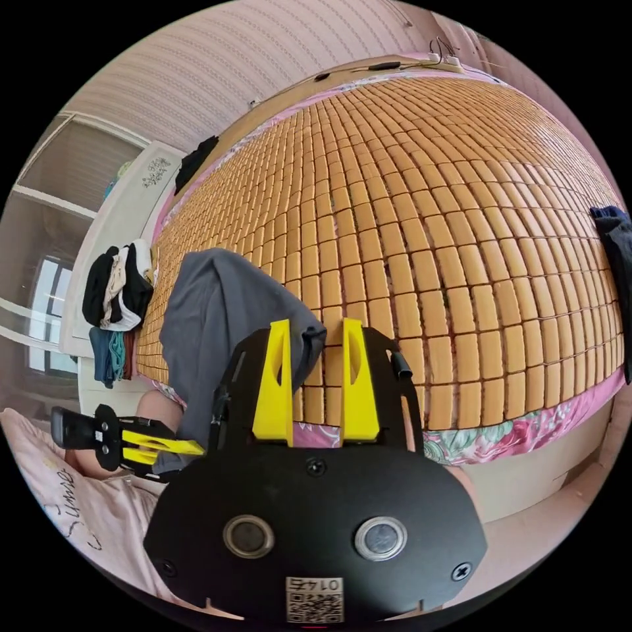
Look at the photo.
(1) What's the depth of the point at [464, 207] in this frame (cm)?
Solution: I'd say 13.2 centimetres.
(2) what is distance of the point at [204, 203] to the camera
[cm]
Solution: Maybe 48.0 centimetres.
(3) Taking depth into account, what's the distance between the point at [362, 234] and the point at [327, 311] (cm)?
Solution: Close to 9.3 centimetres.
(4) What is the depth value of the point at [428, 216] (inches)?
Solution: Somewhere near 6.0 inches.
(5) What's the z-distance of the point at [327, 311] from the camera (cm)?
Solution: Somewhere near 18.9 centimetres.
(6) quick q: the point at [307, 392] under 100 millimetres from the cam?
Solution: no
